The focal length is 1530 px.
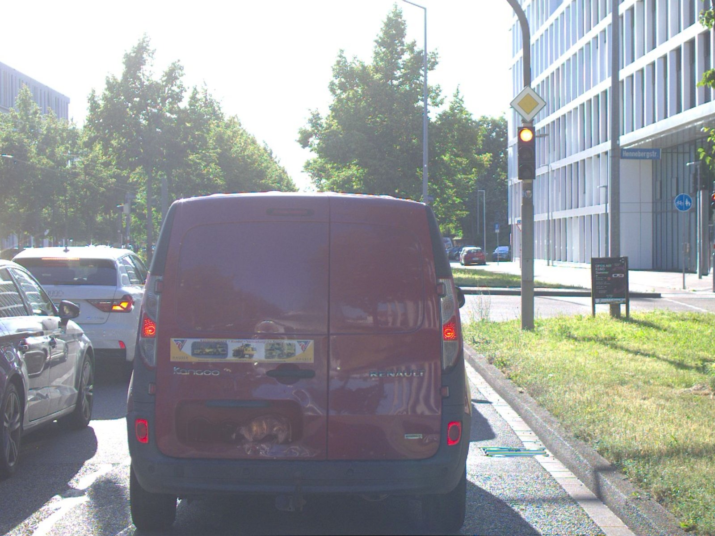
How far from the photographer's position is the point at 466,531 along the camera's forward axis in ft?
24.9

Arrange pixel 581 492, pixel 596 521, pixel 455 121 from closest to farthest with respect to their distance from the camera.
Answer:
pixel 596 521 → pixel 581 492 → pixel 455 121

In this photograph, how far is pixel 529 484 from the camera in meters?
10.0

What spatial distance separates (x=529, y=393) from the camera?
14.6m

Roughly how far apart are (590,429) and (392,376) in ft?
13.9

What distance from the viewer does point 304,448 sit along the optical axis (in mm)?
7465

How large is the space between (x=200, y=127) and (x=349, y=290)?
6156 cm

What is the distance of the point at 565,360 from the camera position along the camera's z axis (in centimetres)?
1775

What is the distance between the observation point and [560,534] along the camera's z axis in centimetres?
825

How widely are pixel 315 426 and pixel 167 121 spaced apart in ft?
204

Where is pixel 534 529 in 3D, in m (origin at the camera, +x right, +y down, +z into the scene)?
(0.97, 1.43, 8.39)

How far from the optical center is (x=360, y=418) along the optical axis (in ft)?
24.5

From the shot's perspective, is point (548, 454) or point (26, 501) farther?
point (548, 454)

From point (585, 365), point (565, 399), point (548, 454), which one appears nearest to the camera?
point (548, 454)

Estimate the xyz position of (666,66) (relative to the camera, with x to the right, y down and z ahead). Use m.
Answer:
(14.74, -9.55, 72.74)

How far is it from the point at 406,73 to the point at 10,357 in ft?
194

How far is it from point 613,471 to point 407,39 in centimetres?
5933

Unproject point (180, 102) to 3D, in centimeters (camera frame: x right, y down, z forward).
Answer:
(-783, -727, 6783)

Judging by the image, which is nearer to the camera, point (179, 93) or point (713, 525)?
point (713, 525)

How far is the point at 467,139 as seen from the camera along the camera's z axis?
66.5m

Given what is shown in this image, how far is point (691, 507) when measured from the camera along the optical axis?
27.0 feet

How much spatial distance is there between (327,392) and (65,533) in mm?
1650

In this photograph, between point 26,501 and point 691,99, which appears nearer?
point 26,501
